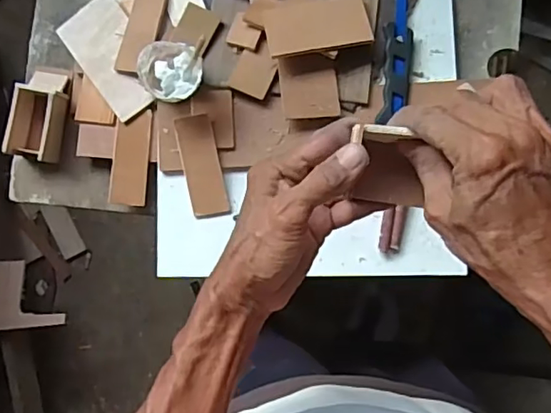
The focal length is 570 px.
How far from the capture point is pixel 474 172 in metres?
0.303

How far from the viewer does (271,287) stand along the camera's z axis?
1.178 ft

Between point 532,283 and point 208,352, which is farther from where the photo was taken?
point 208,352

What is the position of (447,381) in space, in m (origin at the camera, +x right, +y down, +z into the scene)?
(0.198, 0.201, 0.690)

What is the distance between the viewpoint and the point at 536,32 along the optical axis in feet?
3.618

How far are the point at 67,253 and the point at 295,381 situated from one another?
0.866 m

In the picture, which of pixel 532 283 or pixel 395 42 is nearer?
pixel 532 283

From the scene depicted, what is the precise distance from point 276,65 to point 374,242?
8.67 inches

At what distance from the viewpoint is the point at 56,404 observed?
1.209 m

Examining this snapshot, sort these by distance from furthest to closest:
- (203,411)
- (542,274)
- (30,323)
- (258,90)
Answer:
1. (30,323)
2. (258,90)
3. (203,411)
4. (542,274)

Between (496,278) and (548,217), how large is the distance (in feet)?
0.137

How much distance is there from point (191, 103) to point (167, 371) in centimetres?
34.9

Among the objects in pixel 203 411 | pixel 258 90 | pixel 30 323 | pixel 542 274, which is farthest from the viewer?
pixel 30 323

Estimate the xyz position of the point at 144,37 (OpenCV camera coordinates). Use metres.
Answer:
(-0.149, -0.192, 0.627)

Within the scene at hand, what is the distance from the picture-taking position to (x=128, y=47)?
2.072 feet

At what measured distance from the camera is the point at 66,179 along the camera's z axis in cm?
66.8

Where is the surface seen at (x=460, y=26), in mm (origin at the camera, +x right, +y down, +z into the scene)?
(208, -204, 637)

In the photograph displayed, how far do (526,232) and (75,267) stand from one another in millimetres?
1119

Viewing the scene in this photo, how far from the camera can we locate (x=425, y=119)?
33.2 cm

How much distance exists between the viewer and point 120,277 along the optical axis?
4.066ft

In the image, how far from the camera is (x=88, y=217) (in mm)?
1215

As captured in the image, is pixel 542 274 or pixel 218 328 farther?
pixel 218 328

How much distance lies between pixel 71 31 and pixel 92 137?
0.127m
